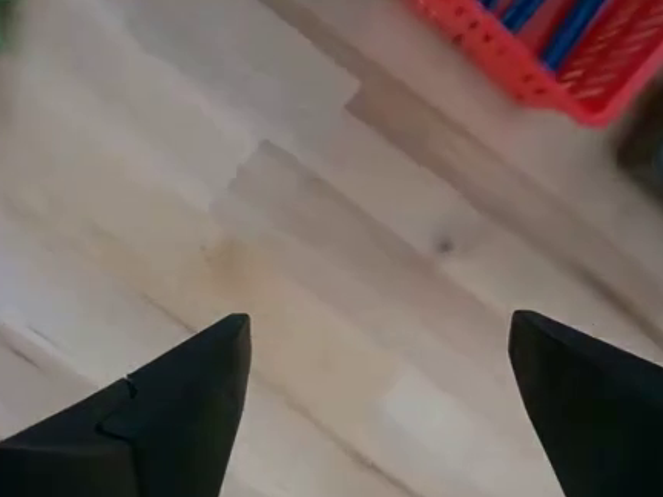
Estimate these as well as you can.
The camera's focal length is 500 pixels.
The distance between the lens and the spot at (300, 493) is 0.24 metres.
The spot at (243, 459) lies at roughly 0.23 metres from the camera.
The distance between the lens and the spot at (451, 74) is 0.22 metres.
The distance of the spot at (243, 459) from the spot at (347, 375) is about 0.06 metres.
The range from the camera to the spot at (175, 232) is 0.22 metres.
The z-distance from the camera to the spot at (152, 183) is 0.22 metres.
